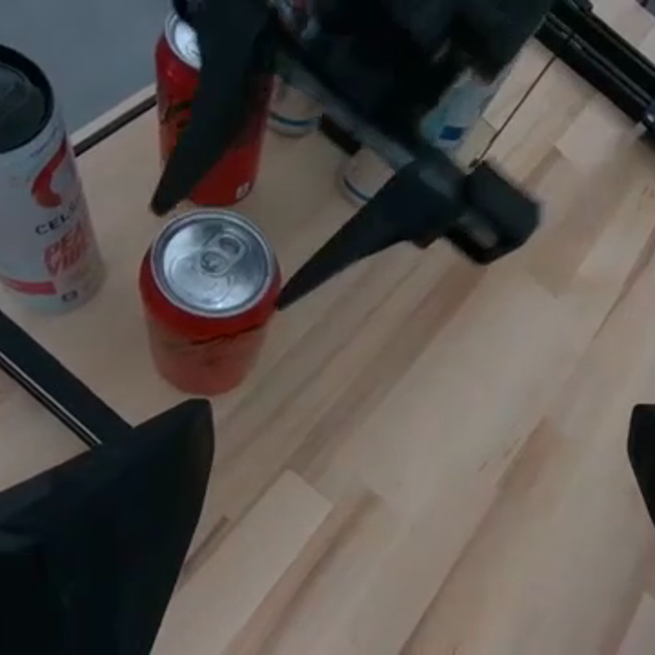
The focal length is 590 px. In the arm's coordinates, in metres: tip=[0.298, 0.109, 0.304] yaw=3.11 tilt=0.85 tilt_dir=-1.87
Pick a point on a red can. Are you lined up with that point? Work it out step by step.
Red can: at (224, 188)
Where the gripper would land if it went straight down: (260, 571)
Offset right in the picture: about -0.055 m
Offset up in the picture: about 0.229 m
Picture right, in the arm's axes = (cos(yaw), sin(yaw)) = (cos(3.11), sin(3.11)) = (-1.000, 0.032)
Picture up, in the arm's axes = (-sin(yaw), cos(yaw)) = (-0.032, -1.000)
Move = offset right * picture right + offset up * picture up = -0.055 * (-1.000, 0.032) + 0.229 * (-0.032, -1.000) = (0.048, -0.231) m
Target = tip + move = (0.298, 0.109) + (0.048, -0.231) = (0.346, -0.122) m
Distance to move = sqrt(0.048^2 + (-0.231)^2) = 0.236 m
Lined up (within 0.02 m)? 0.236 >= 0.02, so no
